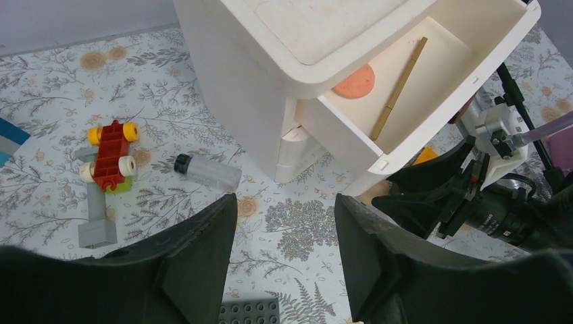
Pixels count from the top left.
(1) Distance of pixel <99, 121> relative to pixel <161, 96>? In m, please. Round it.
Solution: 0.10 m
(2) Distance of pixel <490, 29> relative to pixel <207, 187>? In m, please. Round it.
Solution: 0.40 m
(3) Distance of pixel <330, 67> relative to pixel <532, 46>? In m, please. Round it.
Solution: 0.62 m
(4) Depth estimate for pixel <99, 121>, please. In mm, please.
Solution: 447 mm
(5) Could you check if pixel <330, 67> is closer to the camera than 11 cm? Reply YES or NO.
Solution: NO
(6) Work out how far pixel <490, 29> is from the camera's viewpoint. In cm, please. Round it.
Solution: 32 cm
